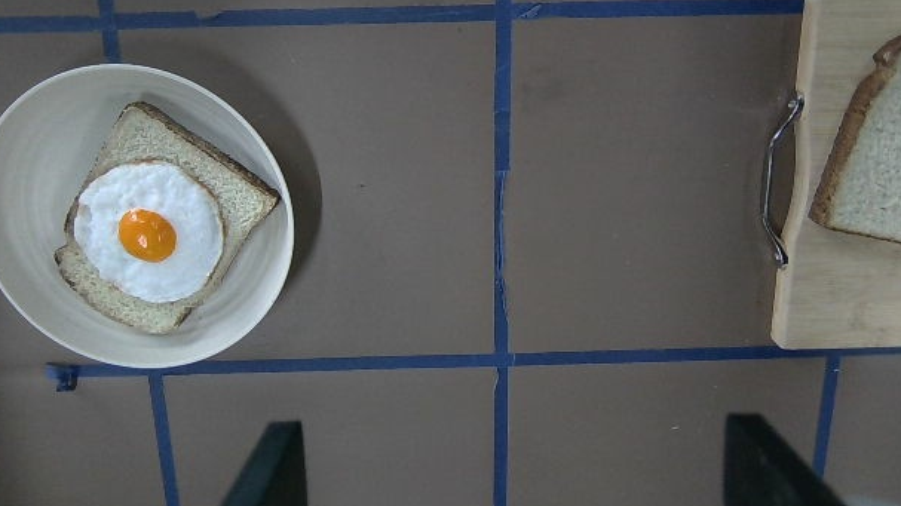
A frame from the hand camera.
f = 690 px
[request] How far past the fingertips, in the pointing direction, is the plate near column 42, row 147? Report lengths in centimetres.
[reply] Estimated 28 cm.
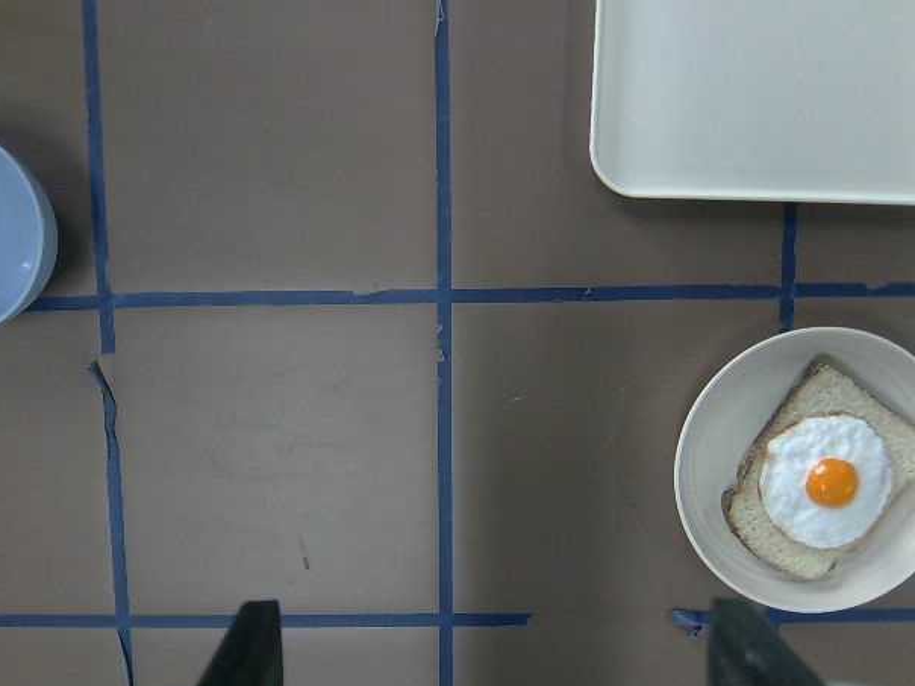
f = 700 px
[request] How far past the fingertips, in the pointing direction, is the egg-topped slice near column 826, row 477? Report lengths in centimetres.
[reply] Estimated 31 cm.
